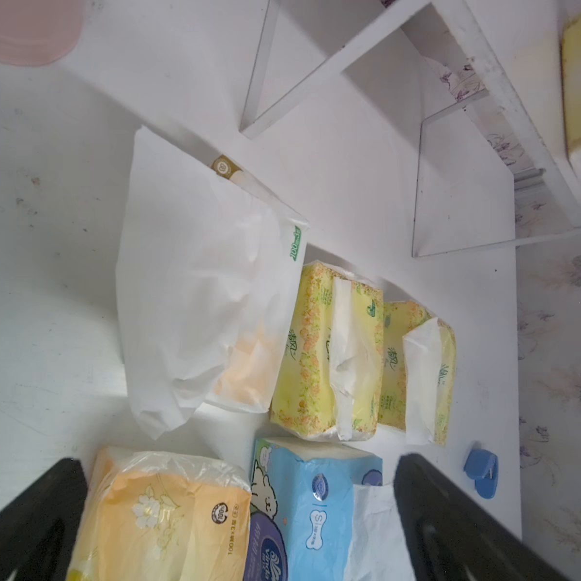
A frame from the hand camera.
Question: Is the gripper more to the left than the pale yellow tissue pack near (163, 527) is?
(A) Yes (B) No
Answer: B

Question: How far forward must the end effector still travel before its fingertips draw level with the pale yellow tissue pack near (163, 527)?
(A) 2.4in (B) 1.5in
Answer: B

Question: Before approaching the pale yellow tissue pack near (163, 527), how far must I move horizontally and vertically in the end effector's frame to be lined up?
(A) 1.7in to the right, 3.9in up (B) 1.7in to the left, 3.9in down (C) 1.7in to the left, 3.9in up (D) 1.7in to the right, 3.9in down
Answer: B

